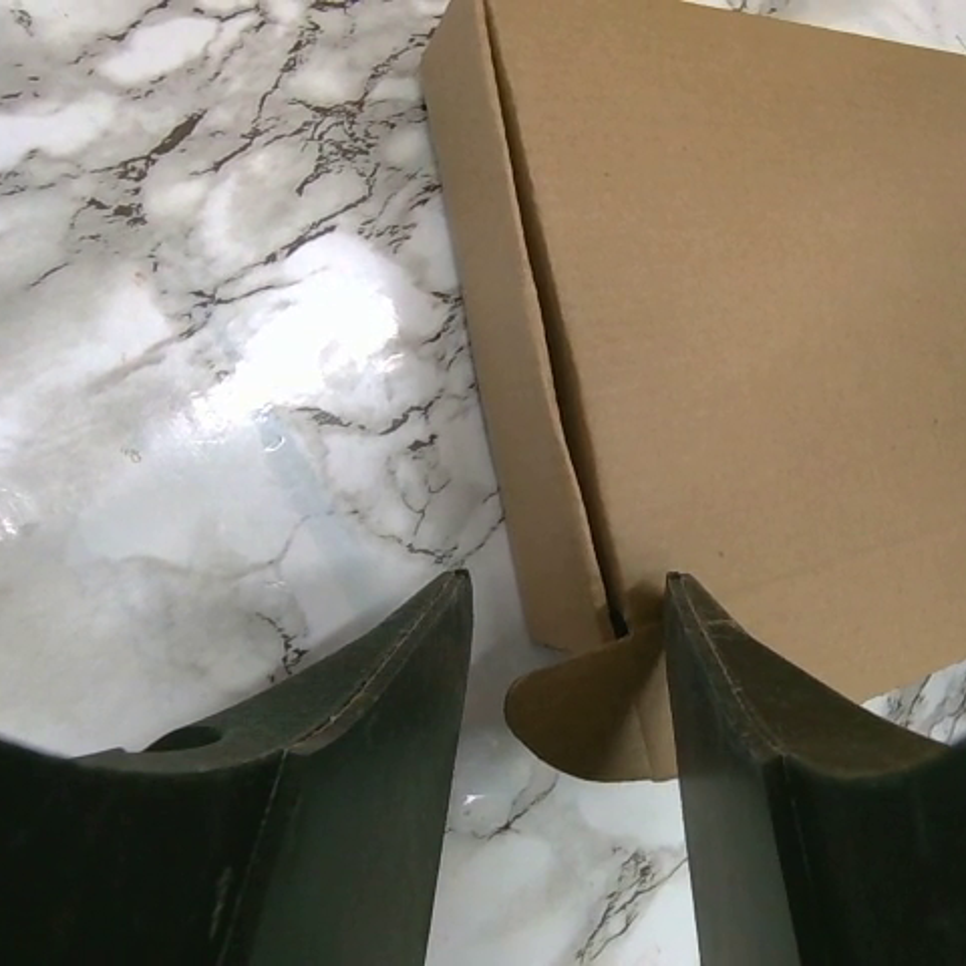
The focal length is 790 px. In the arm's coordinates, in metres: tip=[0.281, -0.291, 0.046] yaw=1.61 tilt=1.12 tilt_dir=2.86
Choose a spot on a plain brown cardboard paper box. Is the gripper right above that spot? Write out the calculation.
Plain brown cardboard paper box: at (801, 357)
Spot straight below the gripper: (565, 592)
Error right in the picture ≈ 0.052 m
Error up in the picture ≈ 0.051 m
Picture right, in the arm's axes = (cos(yaw), sin(yaw)) = (cos(1.61), sin(1.61)) = (-0.039, 0.999)
Picture up, in the arm's axes = (-sin(yaw), cos(yaw)) = (-0.999, -0.039)
Move = error right × picture right + error up × picture up = 0.052 × (-0.039, 0.999) + 0.051 × (-0.999, -0.039) = (-0.053, 0.050) m
Target = tip + move = (0.281, -0.291) + (-0.053, 0.050) = (0.228, -0.241) m
Distance to move = √((-0.053)² + 0.050²) = 0.073 m
Lined up (within 0.02 m)? 0.073 ≥ 0.02, so no
